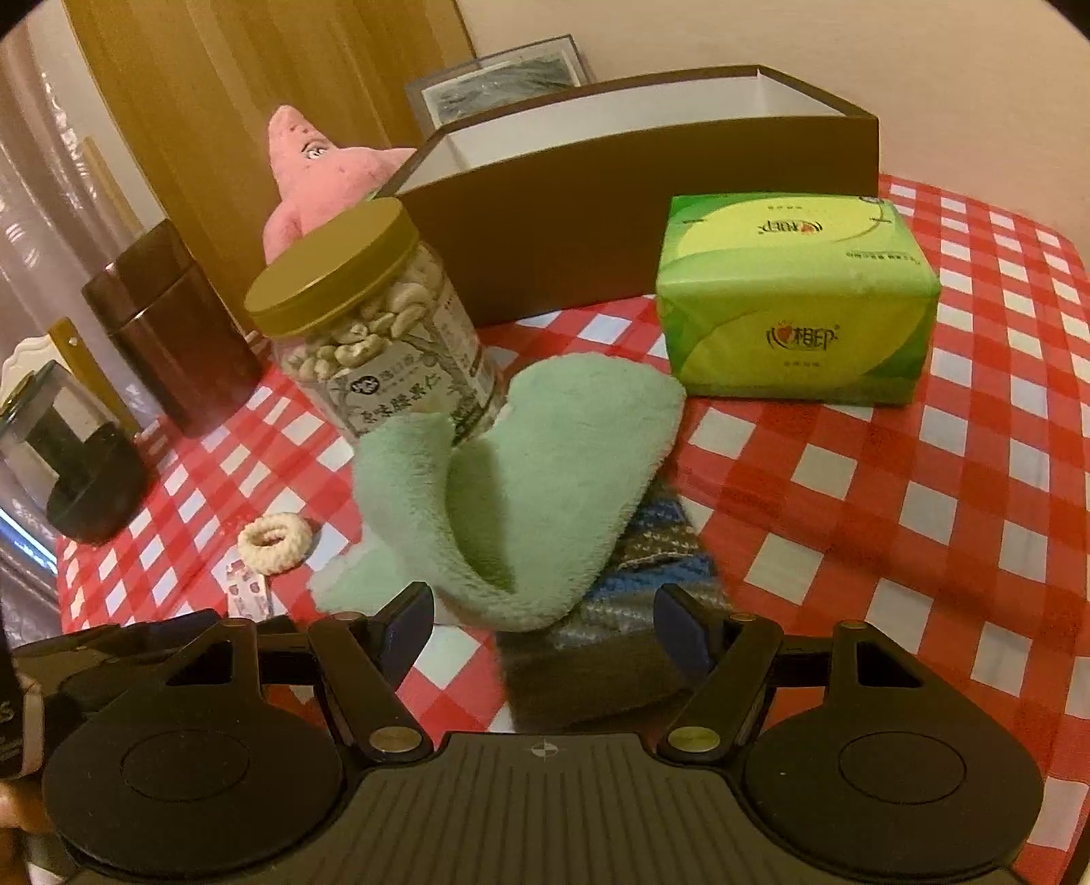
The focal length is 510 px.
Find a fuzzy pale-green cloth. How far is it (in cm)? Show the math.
Location: (512, 521)
Endpoints: (357, 444), (621, 533)
Span in pixels = √((621 - 357)² + (533 - 444)²) = 279 px
True span ≈ 10.7 cm
Distance from the camera = focal length × true span / span in pixels = 510 × 10.7 / 279 = 19.6 cm
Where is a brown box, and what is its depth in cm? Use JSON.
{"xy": [543, 201], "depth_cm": 28.4}
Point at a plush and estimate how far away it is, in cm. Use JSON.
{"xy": [319, 176], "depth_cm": 41.9}
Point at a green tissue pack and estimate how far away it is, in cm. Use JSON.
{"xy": [785, 296], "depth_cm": 19.3}
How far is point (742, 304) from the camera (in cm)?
20.4
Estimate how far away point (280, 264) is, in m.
0.224
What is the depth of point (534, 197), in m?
0.282
